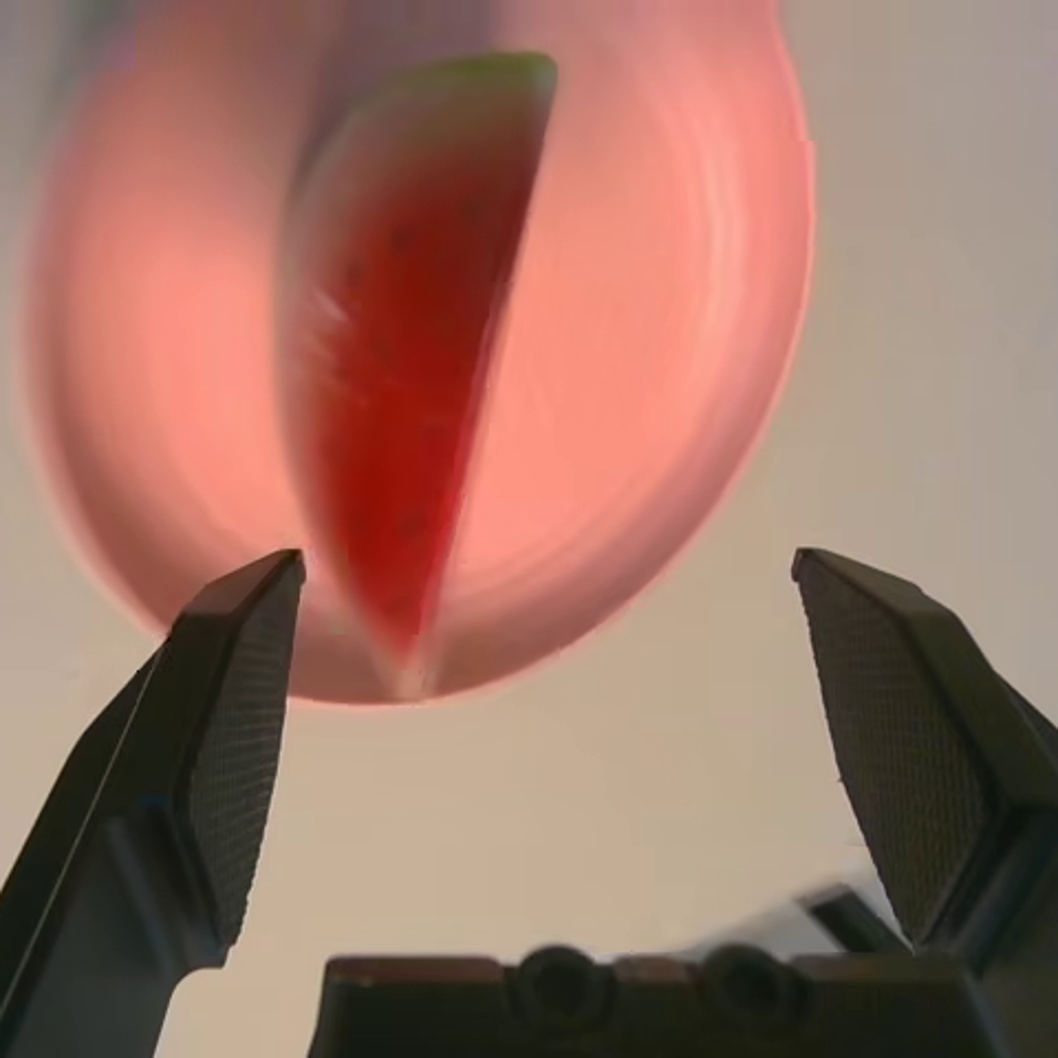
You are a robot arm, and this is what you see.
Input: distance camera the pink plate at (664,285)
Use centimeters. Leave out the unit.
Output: 23.6
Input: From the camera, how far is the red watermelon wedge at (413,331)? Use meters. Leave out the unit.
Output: 0.210
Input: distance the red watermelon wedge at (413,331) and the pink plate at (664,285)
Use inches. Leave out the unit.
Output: 2.9
